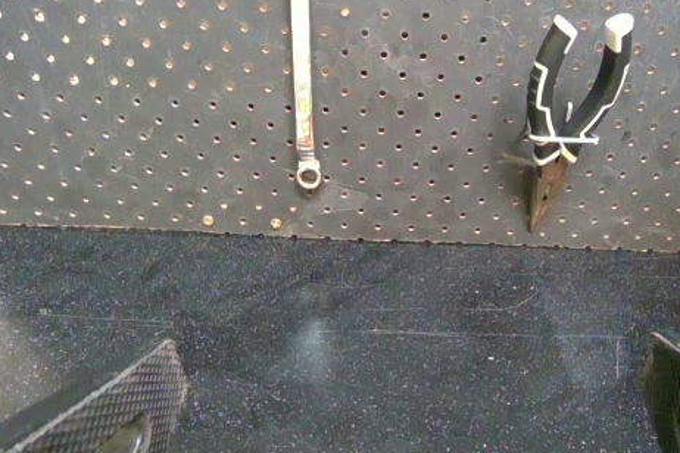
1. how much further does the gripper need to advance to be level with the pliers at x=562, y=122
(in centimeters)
~26.0 cm
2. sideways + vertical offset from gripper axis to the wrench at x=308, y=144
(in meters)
0.083 m left, 0.052 m down
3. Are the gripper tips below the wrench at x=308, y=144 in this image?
yes
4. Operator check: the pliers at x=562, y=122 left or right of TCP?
right
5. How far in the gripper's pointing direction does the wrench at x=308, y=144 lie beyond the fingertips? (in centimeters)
~24.9 cm
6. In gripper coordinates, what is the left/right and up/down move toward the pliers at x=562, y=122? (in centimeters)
9.8 cm right, 3.4 cm down
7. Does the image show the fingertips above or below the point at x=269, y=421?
above
